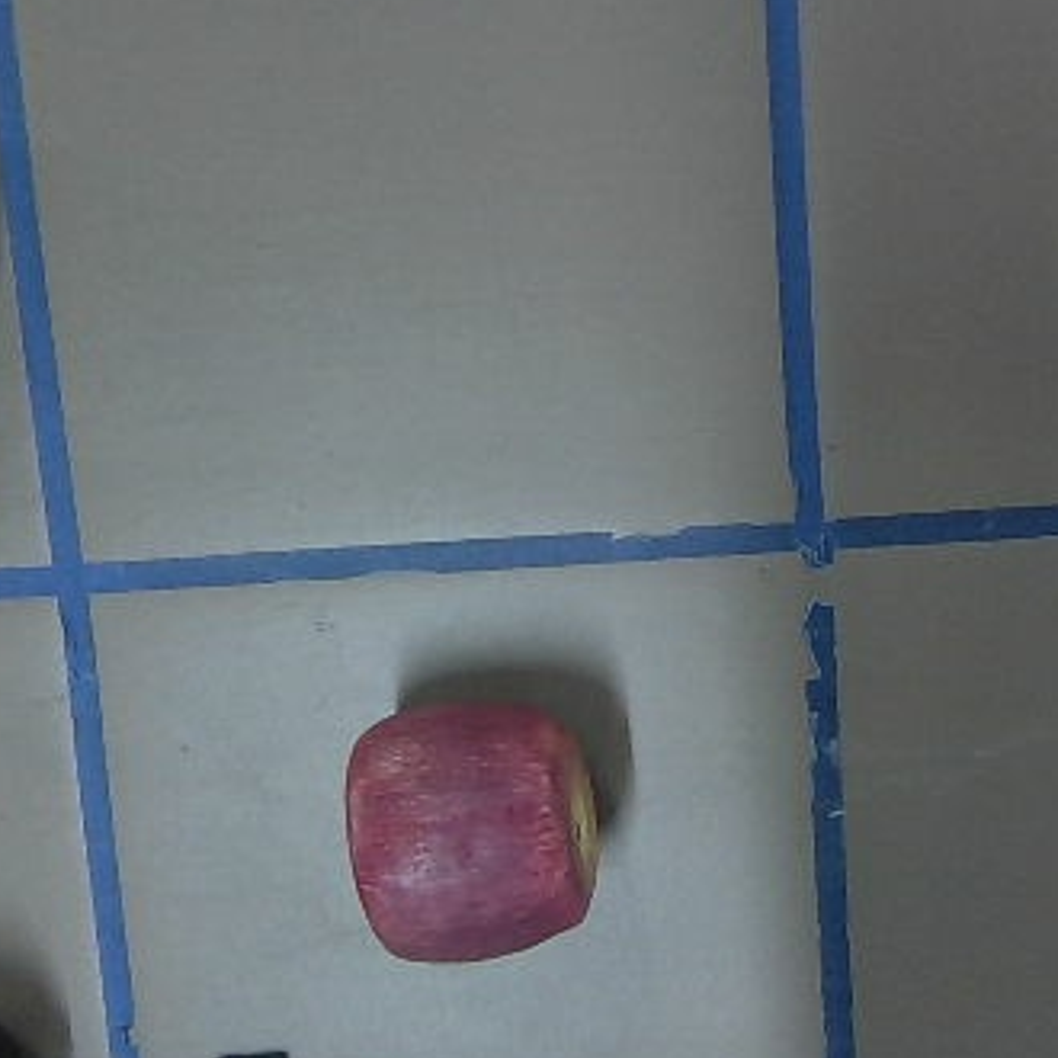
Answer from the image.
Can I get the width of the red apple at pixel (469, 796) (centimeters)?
7.1
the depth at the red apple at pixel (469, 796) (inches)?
16.6
